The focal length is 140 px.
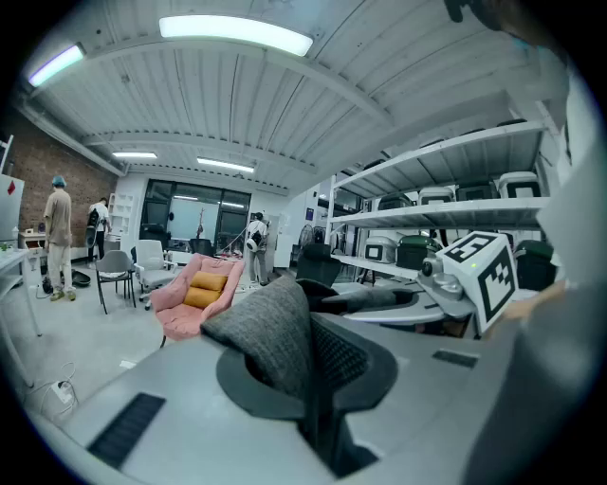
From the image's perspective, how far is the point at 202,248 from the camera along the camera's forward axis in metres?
2.327

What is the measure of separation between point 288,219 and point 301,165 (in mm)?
2280

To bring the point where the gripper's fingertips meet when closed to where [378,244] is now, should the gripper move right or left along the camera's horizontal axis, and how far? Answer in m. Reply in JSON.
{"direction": "right", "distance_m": 0.701}

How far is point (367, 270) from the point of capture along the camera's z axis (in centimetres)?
188.2

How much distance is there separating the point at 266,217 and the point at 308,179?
1.655 metres

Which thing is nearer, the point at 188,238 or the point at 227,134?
the point at 227,134

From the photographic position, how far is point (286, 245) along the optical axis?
4.522m

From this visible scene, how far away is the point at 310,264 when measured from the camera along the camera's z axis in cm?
156.0

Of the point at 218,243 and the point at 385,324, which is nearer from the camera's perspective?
the point at 385,324

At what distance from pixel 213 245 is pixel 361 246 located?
173.27 inches

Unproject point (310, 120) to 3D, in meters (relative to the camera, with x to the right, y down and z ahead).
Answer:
(0.111, -1.812, 1.767)

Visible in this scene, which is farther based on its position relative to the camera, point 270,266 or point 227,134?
point 270,266

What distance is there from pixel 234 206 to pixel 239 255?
1673 millimetres

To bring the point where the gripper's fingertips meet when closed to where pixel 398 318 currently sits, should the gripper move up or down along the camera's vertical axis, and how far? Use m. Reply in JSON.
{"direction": "down", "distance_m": 0.026}

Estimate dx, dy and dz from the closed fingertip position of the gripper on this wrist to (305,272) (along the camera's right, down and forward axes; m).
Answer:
(0.022, 0.291, 1.467)

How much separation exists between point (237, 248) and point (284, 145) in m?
3.502

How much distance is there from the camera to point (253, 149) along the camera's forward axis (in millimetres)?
2504

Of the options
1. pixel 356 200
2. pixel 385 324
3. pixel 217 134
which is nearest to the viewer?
pixel 385 324

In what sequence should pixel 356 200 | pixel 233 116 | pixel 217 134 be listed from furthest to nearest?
1. pixel 356 200
2. pixel 217 134
3. pixel 233 116

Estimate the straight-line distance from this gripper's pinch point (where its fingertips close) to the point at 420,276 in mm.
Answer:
172

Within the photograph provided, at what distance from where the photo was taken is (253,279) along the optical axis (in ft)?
11.160

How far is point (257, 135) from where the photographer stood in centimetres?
216.9

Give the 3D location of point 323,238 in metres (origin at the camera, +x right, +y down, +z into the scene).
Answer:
(0.753, -0.124, 5.168)

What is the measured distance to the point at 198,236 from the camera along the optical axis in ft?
10.786

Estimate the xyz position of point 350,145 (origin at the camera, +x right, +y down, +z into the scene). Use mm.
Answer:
(828, -1692, 2171)

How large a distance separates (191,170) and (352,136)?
14.878 ft

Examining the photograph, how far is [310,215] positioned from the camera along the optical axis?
5378 millimetres
